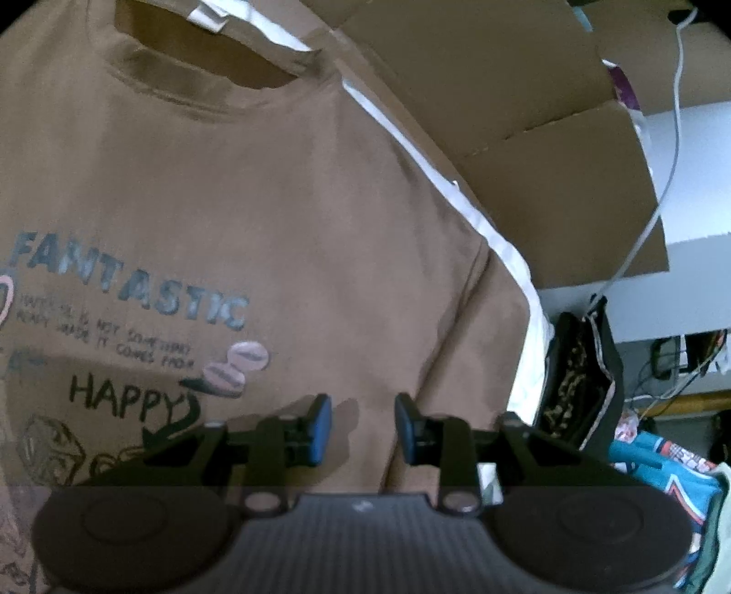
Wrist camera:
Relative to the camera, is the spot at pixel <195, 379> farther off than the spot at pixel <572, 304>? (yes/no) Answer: no
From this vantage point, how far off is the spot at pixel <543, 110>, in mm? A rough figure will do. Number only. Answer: 247
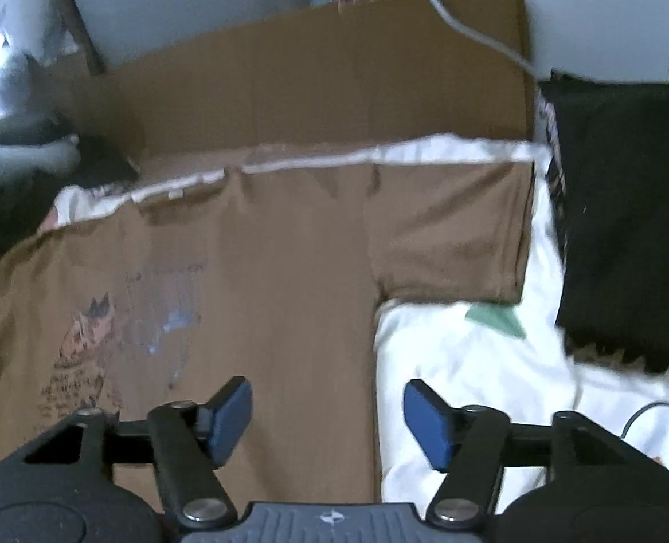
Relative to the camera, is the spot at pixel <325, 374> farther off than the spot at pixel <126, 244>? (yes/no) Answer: no
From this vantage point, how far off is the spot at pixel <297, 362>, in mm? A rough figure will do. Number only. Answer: 347
